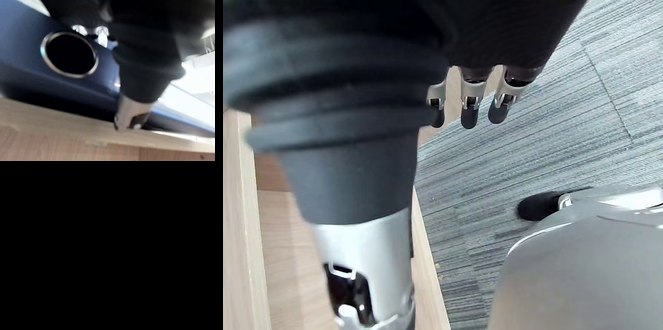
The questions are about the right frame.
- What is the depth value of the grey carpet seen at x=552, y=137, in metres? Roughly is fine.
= 0.57
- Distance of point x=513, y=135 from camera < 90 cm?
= yes
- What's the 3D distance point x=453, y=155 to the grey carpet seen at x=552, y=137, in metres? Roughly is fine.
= 0.29
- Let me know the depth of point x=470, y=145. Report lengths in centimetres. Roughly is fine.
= 66
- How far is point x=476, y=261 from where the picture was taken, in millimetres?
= 606
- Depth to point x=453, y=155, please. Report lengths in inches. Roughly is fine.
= 27
